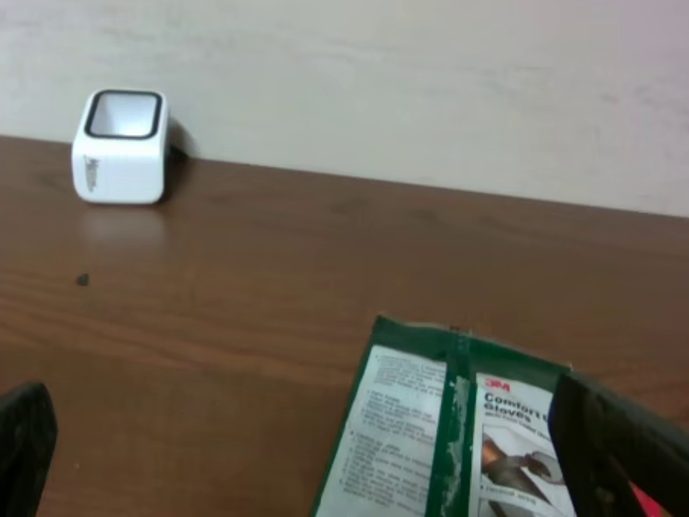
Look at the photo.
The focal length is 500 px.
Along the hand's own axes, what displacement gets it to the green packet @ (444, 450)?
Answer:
Measured from the fingertips in gripper coordinates, the green packet @ (444, 450) lies 8.1 cm to the right, 14.3 cm down and 12.4 cm forward.
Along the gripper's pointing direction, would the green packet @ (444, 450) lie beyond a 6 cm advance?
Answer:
yes
